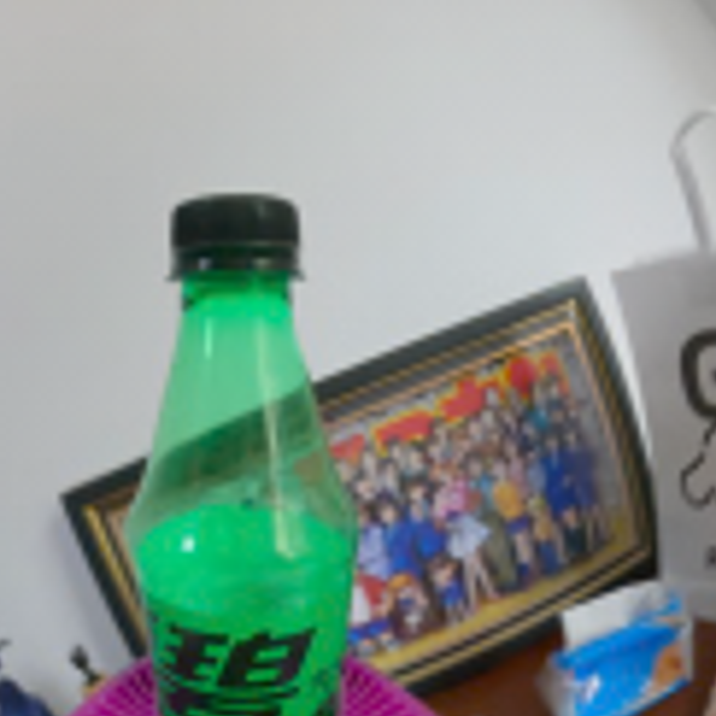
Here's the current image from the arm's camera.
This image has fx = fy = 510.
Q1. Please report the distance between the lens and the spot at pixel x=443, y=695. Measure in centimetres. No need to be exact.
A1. 46 cm

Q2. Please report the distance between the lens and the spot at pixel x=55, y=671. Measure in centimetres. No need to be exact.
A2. 49 cm

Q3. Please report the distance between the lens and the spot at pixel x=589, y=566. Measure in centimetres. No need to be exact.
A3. 51 cm

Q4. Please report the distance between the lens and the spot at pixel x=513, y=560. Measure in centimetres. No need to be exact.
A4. 50 cm

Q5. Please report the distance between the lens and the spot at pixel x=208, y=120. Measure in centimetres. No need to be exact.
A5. 54 cm

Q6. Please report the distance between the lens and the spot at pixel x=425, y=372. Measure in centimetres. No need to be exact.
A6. 52 cm

